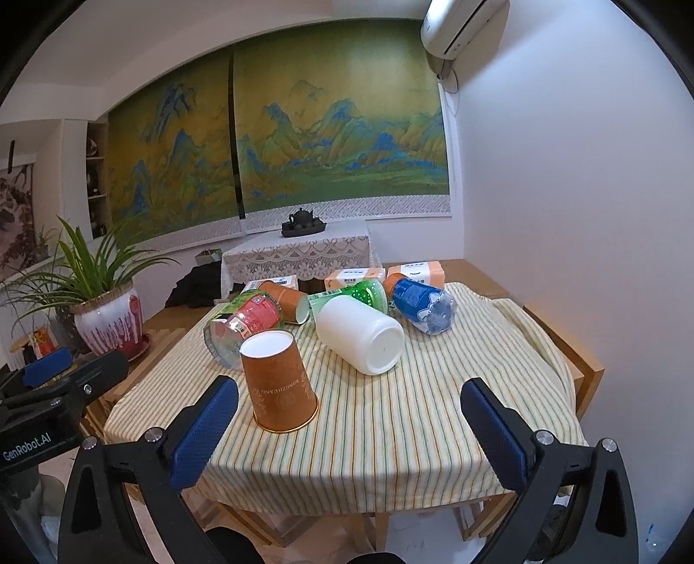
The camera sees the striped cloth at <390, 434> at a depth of 226 millimetres.
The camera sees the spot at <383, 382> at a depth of 296 millimetres.
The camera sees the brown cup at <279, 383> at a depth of 223 millimetres.
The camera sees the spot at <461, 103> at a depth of 1300 millimetres.
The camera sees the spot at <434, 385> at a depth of 280 millimetres.
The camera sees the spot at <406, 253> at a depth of 1871 millimetres.
